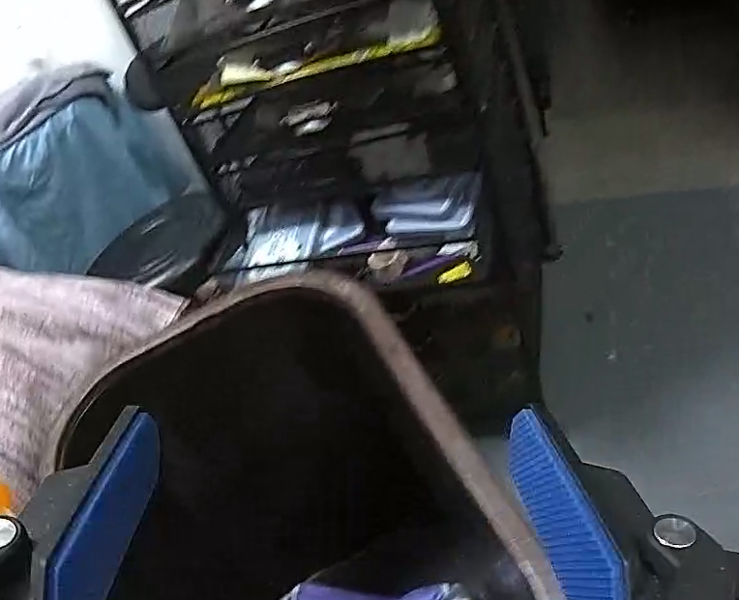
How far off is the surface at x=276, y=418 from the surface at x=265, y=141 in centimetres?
39.8 cm
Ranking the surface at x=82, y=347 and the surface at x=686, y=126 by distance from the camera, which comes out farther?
the surface at x=686, y=126
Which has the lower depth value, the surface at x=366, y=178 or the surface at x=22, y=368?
the surface at x=22, y=368
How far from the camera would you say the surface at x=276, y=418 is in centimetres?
39.1 cm
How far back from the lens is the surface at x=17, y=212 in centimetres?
87.6 cm
